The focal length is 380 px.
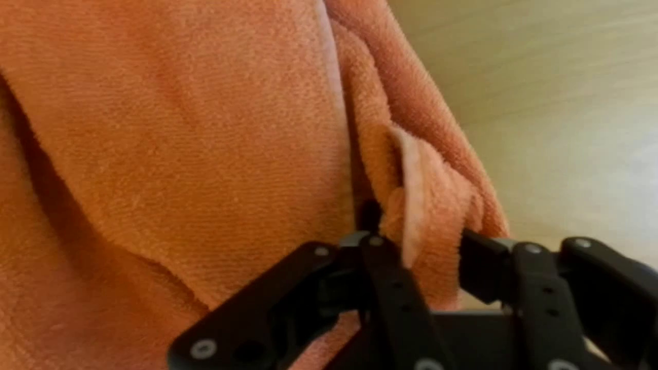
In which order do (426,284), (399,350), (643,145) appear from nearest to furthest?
(399,350) < (426,284) < (643,145)

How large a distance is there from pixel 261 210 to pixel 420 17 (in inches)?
5.08

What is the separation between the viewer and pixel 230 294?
0.463 feet

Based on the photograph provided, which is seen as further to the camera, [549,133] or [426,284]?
[549,133]

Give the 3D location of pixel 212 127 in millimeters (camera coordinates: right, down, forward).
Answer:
(-48, -24, 152)

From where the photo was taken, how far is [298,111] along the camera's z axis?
0.15m

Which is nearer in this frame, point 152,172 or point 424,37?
point 152,172

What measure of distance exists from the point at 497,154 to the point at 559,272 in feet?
0.33

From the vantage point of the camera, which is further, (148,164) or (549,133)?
(549,133)

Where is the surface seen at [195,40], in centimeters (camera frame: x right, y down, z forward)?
(-5.5, -5.9, 15.3)

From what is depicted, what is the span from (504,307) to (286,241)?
0.08 meters

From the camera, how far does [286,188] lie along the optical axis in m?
0.15

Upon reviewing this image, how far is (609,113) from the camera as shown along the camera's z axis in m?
0.18

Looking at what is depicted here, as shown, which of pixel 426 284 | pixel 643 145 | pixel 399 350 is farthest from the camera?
pixel 643 145

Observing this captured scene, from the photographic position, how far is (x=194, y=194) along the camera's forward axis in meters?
0.15

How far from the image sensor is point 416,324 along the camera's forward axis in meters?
0.08

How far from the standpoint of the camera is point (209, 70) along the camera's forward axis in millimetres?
153

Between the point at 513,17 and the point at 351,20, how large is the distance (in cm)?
8.4

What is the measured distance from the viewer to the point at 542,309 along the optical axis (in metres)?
0.09

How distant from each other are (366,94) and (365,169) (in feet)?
0.10

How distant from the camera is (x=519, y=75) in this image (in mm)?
190

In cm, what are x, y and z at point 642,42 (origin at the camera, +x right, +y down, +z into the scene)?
(14.4, -6.7, 17.5)

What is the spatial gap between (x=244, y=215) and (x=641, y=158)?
0.19 metres
